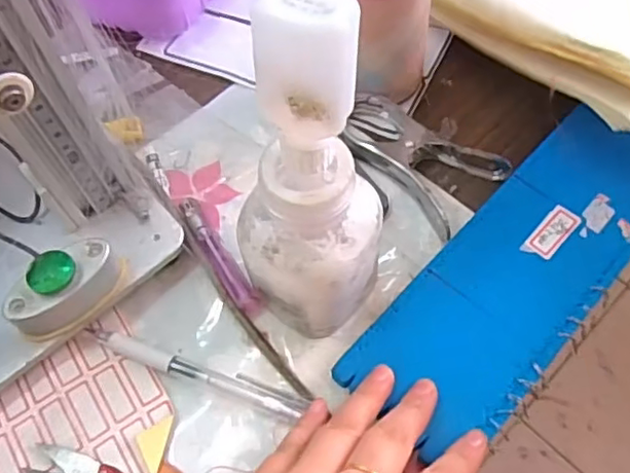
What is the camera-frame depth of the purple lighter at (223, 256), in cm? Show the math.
Edge pixels: (183, 199), (256, 311)
Actual span parallel to the image plane ≈ 7.7 cm
Apparent span = √((256 − 183)² + (311 − 199)²) = 134 px
Focal length ≈ 630 px
Distance from the camera = focal length × actual span / apparent span = 630 × 7.7 / 134 = 36.2 cm
